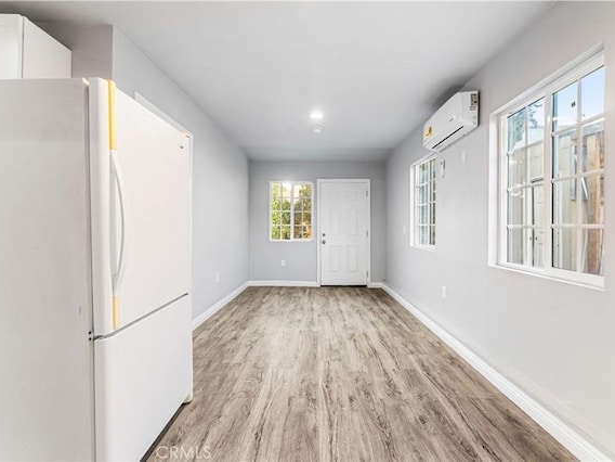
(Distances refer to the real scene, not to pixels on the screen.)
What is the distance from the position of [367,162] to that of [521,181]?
4.22m

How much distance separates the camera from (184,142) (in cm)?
203

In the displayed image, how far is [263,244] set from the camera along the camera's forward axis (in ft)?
21.5

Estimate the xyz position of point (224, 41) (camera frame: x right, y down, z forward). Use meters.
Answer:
(-0.57, -1.31, 2.37)

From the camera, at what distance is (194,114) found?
3.61 meters

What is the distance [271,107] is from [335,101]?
0.71 m

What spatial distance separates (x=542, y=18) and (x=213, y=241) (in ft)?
12.5

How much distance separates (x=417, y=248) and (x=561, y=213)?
2522 millimetres

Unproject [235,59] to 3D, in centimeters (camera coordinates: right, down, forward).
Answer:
(-55, -132, 261)

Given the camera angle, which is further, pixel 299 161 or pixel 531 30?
pixel 299 161

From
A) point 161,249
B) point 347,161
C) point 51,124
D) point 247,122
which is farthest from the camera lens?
point 347,161

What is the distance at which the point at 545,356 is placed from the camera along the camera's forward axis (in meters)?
1.93

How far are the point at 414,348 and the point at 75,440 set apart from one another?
256 cm

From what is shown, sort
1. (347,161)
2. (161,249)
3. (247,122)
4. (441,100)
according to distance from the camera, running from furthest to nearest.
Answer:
(347,161) > (247,122) > (441,100) > (161,249)

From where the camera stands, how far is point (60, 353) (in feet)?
4.36

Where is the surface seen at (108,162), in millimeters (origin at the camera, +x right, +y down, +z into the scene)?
(-767, -266, 1333)

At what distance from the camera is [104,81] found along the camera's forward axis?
1.32 m

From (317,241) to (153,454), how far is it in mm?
5051

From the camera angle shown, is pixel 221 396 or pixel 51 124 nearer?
pixel 51 124

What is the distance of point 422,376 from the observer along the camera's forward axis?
2475 mm

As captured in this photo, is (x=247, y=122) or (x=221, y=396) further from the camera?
(x=247, y=122)

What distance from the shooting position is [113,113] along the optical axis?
4.43ft

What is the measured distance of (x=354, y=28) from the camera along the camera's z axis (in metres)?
2.18
